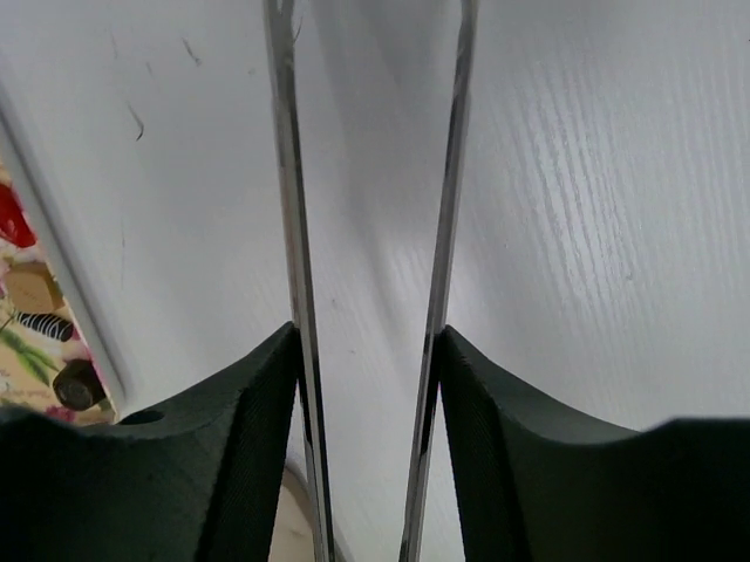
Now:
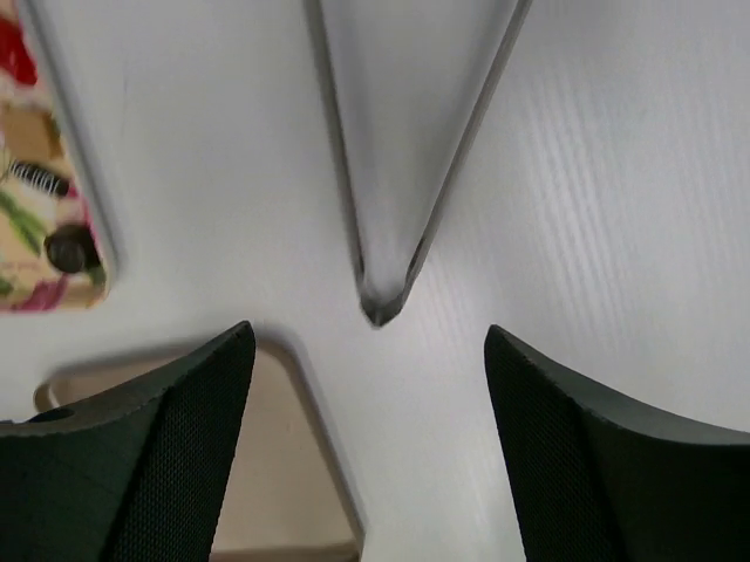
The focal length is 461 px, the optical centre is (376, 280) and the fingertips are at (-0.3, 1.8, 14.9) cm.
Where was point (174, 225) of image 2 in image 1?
[175, 361]
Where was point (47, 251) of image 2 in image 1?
[56, 390]
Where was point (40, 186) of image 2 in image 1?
[46, 332]
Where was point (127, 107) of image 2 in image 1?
[124, 260]
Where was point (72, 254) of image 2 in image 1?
[79, 395]
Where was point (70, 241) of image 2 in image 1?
[77, 382]
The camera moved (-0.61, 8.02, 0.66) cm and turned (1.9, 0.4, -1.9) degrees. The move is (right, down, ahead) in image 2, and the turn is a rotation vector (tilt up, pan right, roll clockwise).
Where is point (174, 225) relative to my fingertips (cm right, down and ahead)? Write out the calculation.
Match in image 1: (175, 361)
Lens distortion: small
Without the rotation = (175, 361) rotated by (-1.9, -0.4, 1.9) degrees = (167, 370)
Parallax in y = 370 − 225 = 145 px
Pixels from centre = 370 − 280 = 90 px
Depth = (focal length × move down − pixels from centre × move ahead) / parallax = (461 × 8.02 − 90 × 0.66) / 145 = (3697.22 − 59.4) / 145 = 3637.82 / 145 = 25.1 cm
Right of the camera = (x − centre x) × depth / focal length = (174 − 376) × 25.1 / 461 = -11.0 cm
Down from the camera = (y − centre y) × depth / focal length = (225 − 280) × 25.1 / 461 = -3.0 cm
From the fingertips = (right, down, depth) − fingertips = (-11.0, -3.0, 25.1) − (-0.3, 1.8, 14.9) = (-10.7, -4.8, 10.2) cm
Would closing now pinch that exact spot? no
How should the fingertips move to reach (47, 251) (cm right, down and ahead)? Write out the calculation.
Match in image 1: (56, 390)
Lens distortion: small
Without the rotation = (56, 390) rotated by (-1.9, -0.4, 1.9) degrees = (45, 396)
Parallax in y = 396 − 251 = 145 px
Pixels from centre = 396 − 280 = 116 px
Depth = (focal length × move down − pixels from centre × move ahead) / parallax = (461 × 8.02 − 116 × 0.66) / 145 = (3697.22 − 76.56) / 145 = 3620.66 / 145 = 25.0 cm
Right of the camera ≈ -18.1 cm
Down from the camera ≈ -1.6 cm
From the fingertips = (right, down, depth) − fingertips = (-18.1, -1.6, 25.0) − (-0.3, 1.8, 14.9) = (-17.8, -3.4, 10.1) cm
Would closing now pinch that exact spot? no
